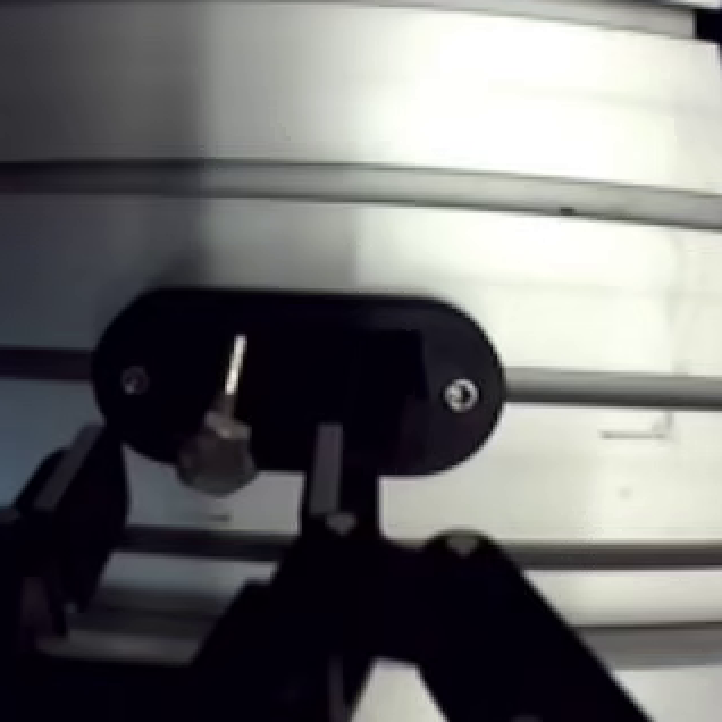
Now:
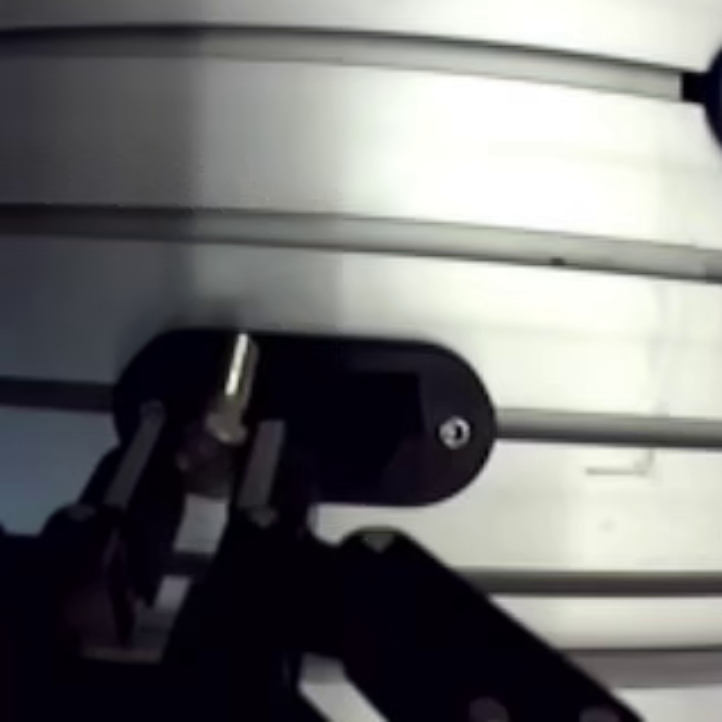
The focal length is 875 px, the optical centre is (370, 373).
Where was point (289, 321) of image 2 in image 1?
[283, 278]
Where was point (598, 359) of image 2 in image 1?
[613, 315]
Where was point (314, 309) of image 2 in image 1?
[309, 266]
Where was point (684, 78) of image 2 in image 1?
[698, 15]
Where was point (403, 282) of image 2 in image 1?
[404, 235]
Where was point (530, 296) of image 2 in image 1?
[540, 248]
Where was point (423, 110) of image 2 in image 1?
[422, 51]
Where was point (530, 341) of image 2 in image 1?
[541, 296]
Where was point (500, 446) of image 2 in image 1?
[510, 409]
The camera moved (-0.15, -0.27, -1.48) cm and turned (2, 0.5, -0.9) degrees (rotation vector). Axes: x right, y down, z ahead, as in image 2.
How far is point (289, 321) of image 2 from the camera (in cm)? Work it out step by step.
In image 1: (283, 278)
Lens distortion: small
With the camera's turn undone = (283, 278) rotated by (-2, -0.5, 0.9) degrees = (277, 307)
Shift in y = 307 - 321 = -14 px
Pixels from centre = 307 - 373 = -66 px
Depth = (focal length × move down - pixels from centre × move ahead) / shift = (875 × (-0.27) - (-66) × (-1.48)) / (-14) = (-236.25 - 97.68) / (-14) = -333.93 / (-14) = 23.9 cm
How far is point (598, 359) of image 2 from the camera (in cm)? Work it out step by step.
In image 1: (613, 315)
Lens distortion: too large to triangulate
Depth ≈ 24.1 cm
